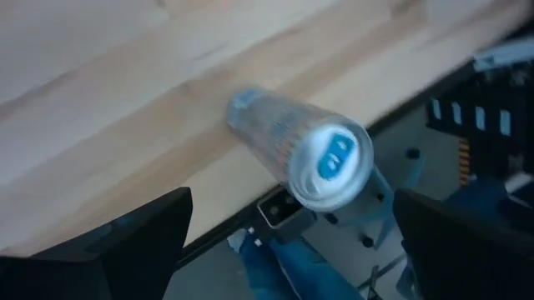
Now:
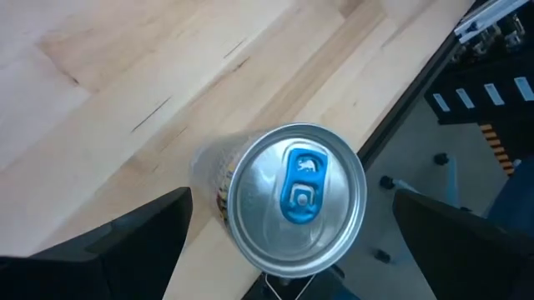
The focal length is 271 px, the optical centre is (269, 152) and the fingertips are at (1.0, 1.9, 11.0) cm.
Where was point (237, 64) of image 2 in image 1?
[290, 31]
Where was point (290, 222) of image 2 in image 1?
[320, 176]
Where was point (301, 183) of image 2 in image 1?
[331, 157]
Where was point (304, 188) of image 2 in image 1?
[334, 159]
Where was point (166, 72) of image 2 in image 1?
[231, 19]
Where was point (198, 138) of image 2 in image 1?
[238, 84]
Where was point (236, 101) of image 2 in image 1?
[278, 62]
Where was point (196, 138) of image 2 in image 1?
[237, 84]
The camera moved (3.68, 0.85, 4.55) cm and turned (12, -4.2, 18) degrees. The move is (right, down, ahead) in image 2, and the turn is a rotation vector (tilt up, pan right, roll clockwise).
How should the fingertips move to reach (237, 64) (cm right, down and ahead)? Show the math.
Same point in image 1: (290, 31)
Lens distortion: small
Corrected for the turn = (290, 31) rotated by (-12, 4.2, -18) degrees = (280, 90)
Shift in x = 280 - 237 = 43 px
Pixels from centre = 280 - 269 = 11 px
Depth = (focal length * move right - pixels from centre * move ahead) / shift = (271 * 3.68 - 11 * 4.55) / 43 = (997.28 - 50.05) / 43 = 947.23 / 43 = 22.0 cm
Right of the camera = (x - centre x) * depth / focal length = (237 - 269) * 22.0 / 271 = -2.6 cm
Down from the camera = (y - centre y) * depth / focal length = (64 - 152) * 22.0 / 271 = -7.1 cm
From the fingertips = (right, down, depth) - fingertips = (-2.6, -7.1, 22.0) - (1.0, 1.9, 11.0) = (-3.6, -9.0, 11.0) cm
Between the fingers? no
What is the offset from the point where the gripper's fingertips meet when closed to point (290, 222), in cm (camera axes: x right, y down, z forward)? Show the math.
Same point in image 1: (320, 176)
Lens distortion: small
Corrected for the turn = (320, 176) rotated by (-12, 4.2, -18) degrees = (357, 214)
Shift in x = 357 - 290 = 67 px
Pixels from centre = 357 - 269 = 88 px
Depth = (focal length * move right - pixels from centre * move ahead) / shift = (271 * 3.68 - 88 * 4.55) / 67 = (997.28 - 400.4) / 67 = 596.88 / 67 = 8.9 cm
Right of the camera = (x - centre x) * depth / focal length = (290 - 269) * 8.9 / 271 = 0.7 cm
Down from the camera = (y - centre y) * depth / focal length = (222 - 152) * 8.9 / 271 = 2.3 cm
From the fingertips = (right, down, depth) - fingertips = (0.7, 2.3, 8.9) - (1.0, 1.9, 11.0) = (-0.3, 0.4, -2.1) cm
Between the fingers? yes
